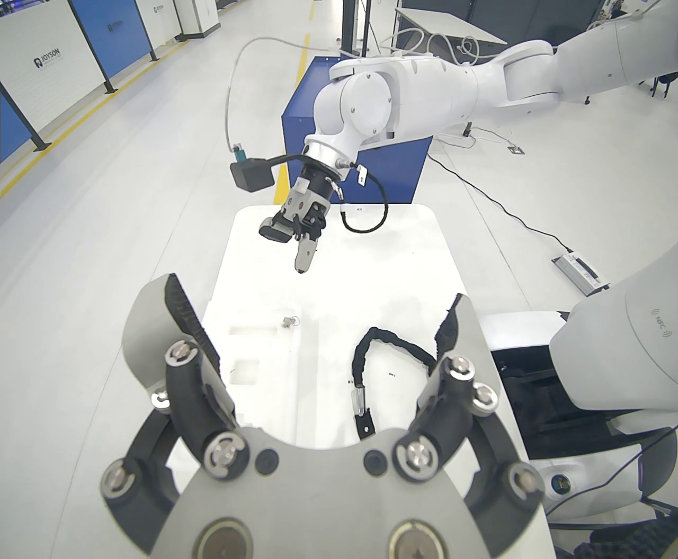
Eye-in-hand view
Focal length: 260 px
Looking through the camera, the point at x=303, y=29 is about 181in away.
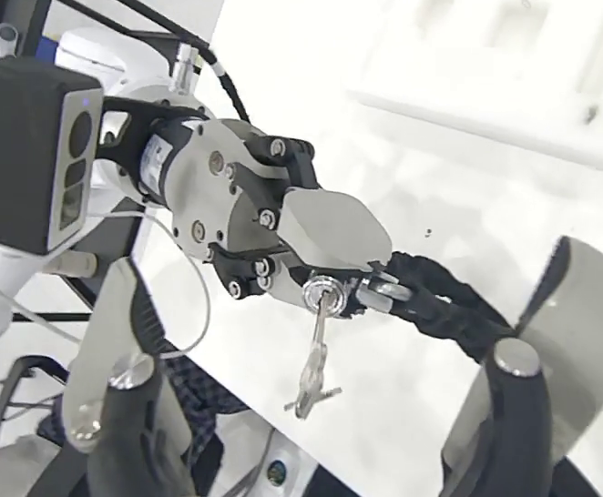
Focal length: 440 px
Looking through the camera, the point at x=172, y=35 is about 44in away.
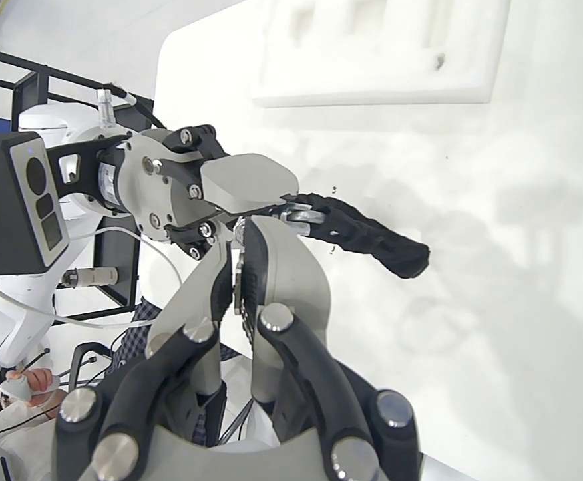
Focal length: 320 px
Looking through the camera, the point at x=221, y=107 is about 22in away.
